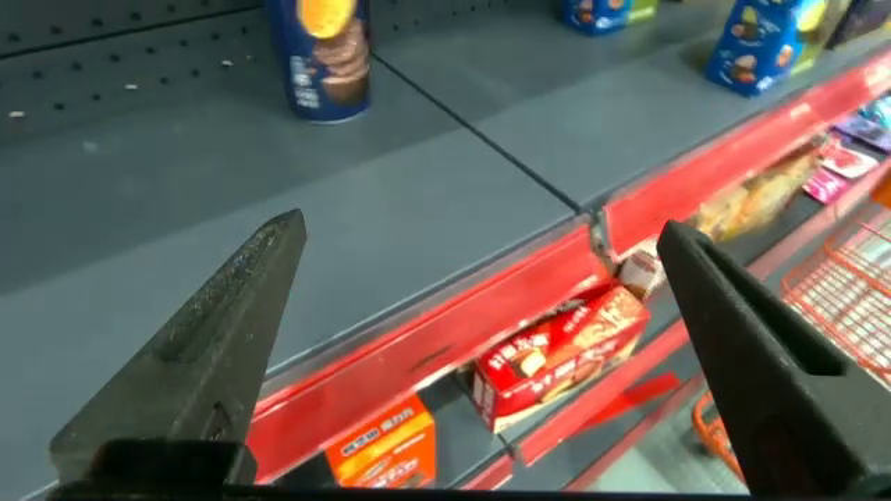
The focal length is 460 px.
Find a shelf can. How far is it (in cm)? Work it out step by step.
Pixel: (323, 63)
Endpoints: (281, 61), (369, 61)
Span in the image = 369 - 281 = 88 px
True span ≈ 5.8 cm
Depth = focal length × true span / span in the image = 460 × 5.8 / 88 = 30.3 cm
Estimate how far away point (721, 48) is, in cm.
38.1
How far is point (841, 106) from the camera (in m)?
0.414
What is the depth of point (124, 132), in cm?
32.6
